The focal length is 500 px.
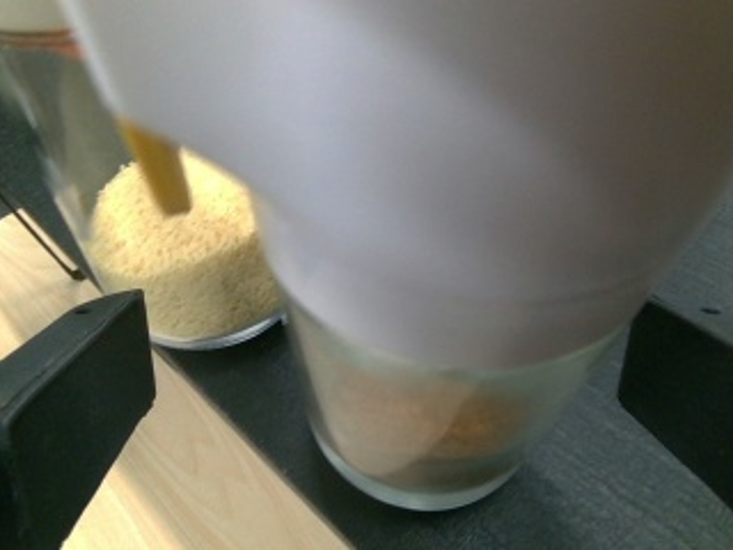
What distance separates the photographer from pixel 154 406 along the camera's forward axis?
35.4 centimetres

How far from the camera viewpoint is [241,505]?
31.5 cm

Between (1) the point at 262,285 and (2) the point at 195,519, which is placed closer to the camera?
(1) the point at 262,285

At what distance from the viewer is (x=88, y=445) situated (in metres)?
0.072

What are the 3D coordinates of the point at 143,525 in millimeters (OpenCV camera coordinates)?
(-142, 159, 305)

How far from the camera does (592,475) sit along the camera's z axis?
13.4 centimetres

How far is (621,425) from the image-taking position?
143 millimetres

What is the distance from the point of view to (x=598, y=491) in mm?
132

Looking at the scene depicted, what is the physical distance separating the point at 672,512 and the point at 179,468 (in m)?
0.293

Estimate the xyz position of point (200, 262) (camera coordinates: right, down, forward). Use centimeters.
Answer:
(-4.3, -0.3, 12.5)

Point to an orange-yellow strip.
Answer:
(156, 173)

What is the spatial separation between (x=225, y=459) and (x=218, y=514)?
3.5 centimetres

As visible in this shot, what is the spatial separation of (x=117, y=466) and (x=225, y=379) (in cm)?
24.2

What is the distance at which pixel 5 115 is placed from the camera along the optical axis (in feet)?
0.748

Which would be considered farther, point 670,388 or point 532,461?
point 532,461

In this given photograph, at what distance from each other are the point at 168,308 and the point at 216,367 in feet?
0.087

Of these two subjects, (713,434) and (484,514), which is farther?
(484,514)

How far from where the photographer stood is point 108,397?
7.8 centimetres
